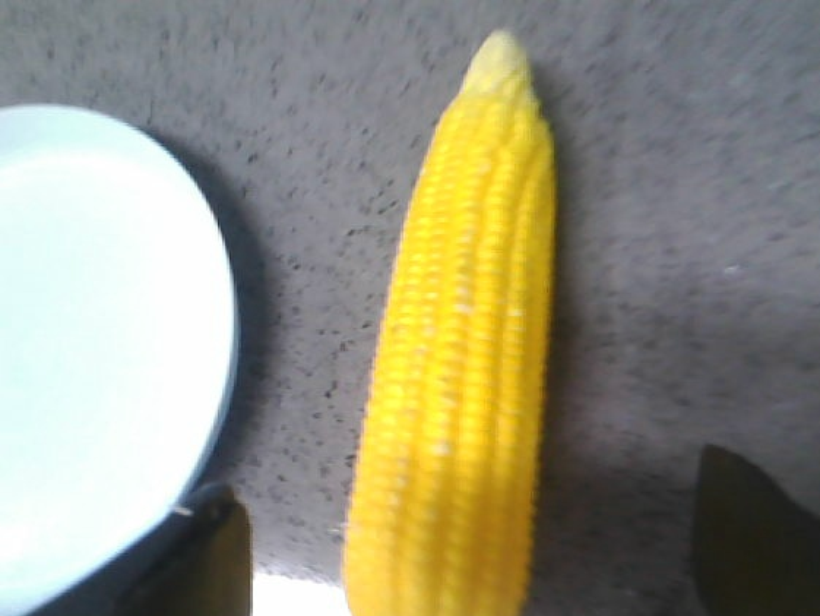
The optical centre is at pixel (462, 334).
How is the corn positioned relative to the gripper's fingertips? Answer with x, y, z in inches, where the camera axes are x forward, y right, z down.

(2.3, -0.3, 0.5)

